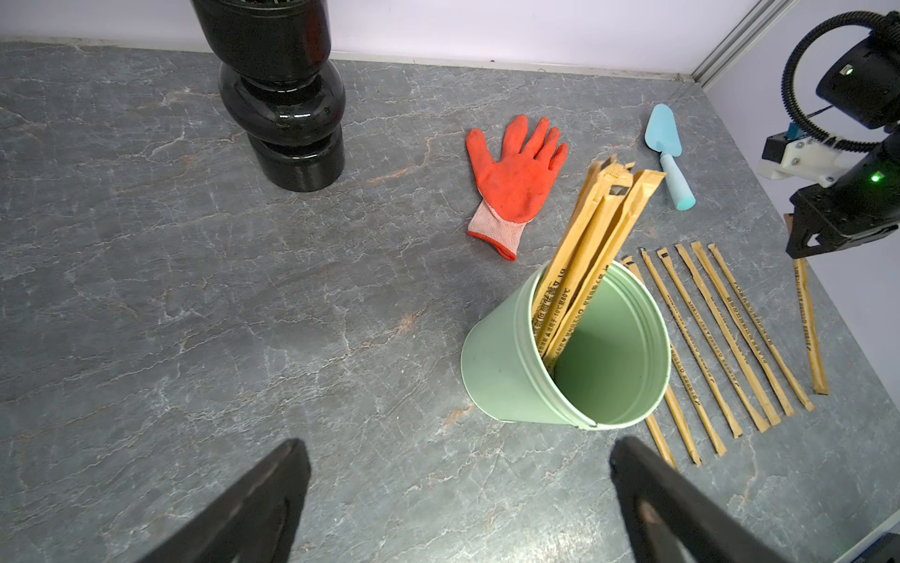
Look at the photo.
(1) If you ran a tape measure from the lens to each object, which of the orange-red glove at (517, 180) or the mint-green cup at (611, 384) would give the smaller reading?
Solution: the mint-green cup
(2) Which way, right or left, is the wrong direction to pan the camera to centre the mint-green cup at (611, 384)?
Solution: left
(3) Shifting the gripper to the camera's right: is that moving closer to the mint-green cup at (611, 384)?
Solution: yes
